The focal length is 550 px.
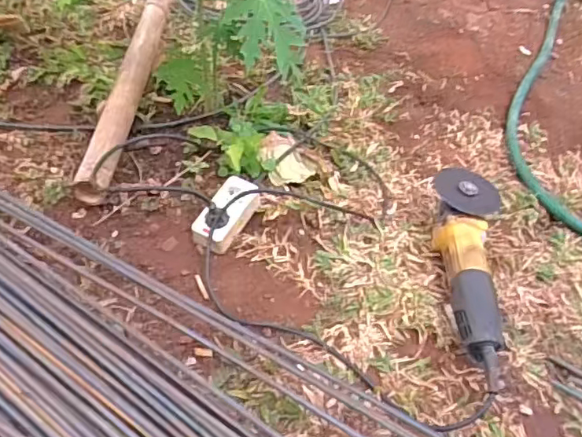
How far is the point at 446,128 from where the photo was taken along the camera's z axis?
1093 millimetres

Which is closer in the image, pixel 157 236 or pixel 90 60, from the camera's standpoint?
pixel 157 236

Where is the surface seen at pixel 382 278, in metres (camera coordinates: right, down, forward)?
(0.131, 0.086, 0.789)

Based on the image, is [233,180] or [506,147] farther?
[506,147]

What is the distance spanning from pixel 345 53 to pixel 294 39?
0.12 m

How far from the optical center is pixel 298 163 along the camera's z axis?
94.2 centimetres

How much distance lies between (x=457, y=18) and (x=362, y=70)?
0.36 m

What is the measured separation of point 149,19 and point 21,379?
2.588 ft

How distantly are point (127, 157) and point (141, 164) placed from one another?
0.101 feet

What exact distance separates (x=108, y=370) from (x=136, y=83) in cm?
55.1

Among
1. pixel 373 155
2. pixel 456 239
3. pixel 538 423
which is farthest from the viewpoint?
pixel 373 155

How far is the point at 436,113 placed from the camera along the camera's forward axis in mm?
1123

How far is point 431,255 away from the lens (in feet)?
2.72

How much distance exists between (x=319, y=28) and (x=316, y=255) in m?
0.69

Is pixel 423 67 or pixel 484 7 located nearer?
pixel 423 67

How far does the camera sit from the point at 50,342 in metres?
0.65

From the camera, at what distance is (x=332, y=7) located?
54.78 inches

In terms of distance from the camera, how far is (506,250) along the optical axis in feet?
2.80

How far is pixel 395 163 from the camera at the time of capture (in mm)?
1000

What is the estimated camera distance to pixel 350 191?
91.7cm

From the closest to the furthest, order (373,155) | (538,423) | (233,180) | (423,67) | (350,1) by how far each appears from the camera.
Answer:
(538,423) < (233,180) < (373,155) < (423,67) < (350,1)

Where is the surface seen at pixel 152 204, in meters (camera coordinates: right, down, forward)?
(-0.216, -0.022, 0.867)

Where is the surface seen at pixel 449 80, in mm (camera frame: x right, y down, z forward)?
(344, -299, 1201)
